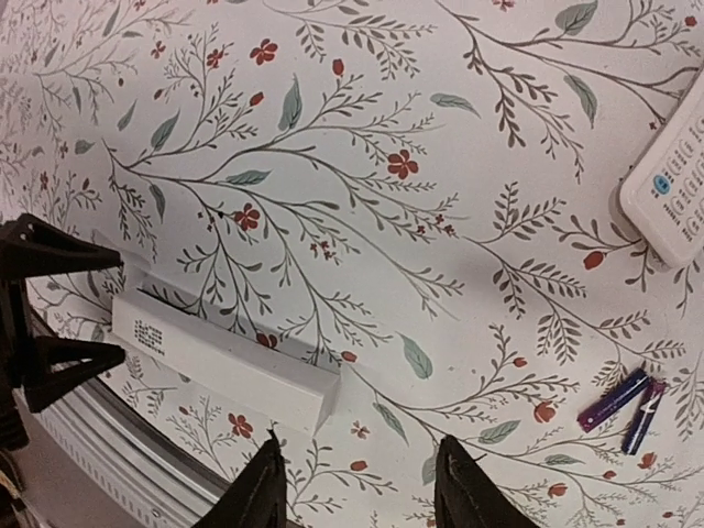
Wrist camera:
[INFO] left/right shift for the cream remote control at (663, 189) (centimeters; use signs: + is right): +12.9
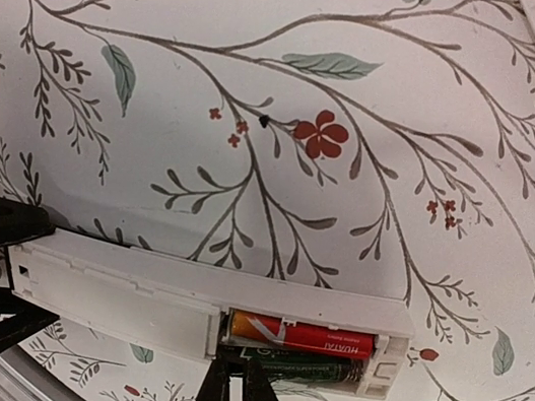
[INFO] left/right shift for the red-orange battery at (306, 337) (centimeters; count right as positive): +2.1
